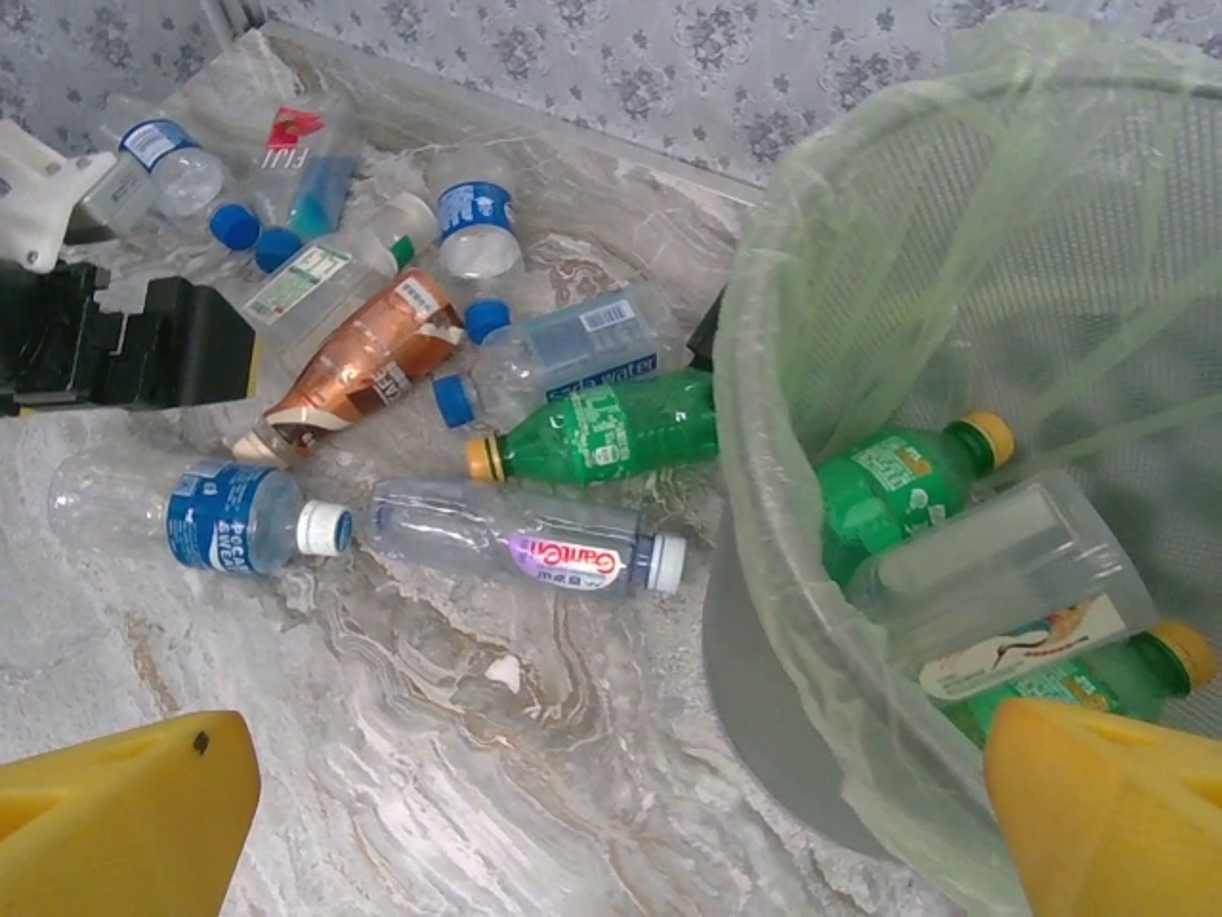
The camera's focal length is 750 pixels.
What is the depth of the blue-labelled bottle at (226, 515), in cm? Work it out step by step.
True size ≈ 16.5 cm
Endpoints: (51, 491), (349, 533)
Size in pixels = sqrt((349 - 51)^2 + (533 - 491)^2) = 301 px
Depth = focal length * true size / size in pixels = 750 * 16.5 / 301 = 41.1 cm
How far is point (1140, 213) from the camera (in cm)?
27.6
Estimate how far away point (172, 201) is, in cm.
55.8
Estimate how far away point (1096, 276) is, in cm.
30.7
